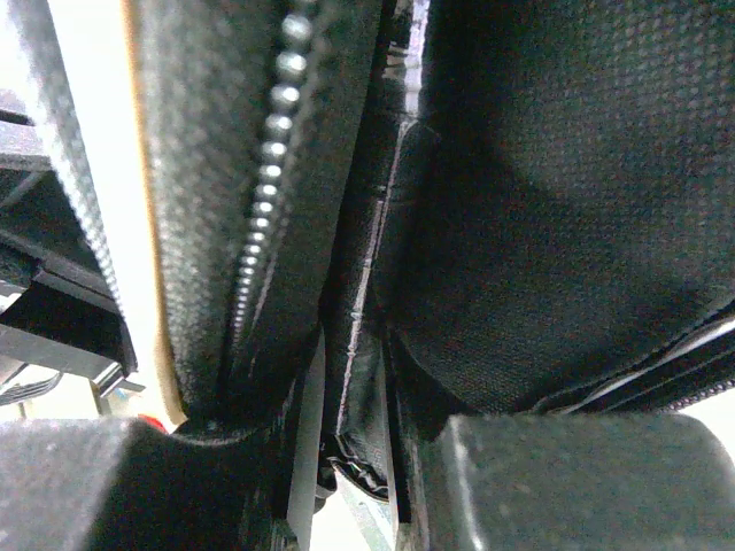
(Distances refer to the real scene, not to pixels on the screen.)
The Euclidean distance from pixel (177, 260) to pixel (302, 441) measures 57 mm.
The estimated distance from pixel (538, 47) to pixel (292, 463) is 91 mm.
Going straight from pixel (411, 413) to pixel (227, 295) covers 38 mm.
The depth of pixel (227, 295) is 77 mm.
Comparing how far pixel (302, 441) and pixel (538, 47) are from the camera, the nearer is pixel (538, 47).
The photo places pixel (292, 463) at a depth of 92 mm.
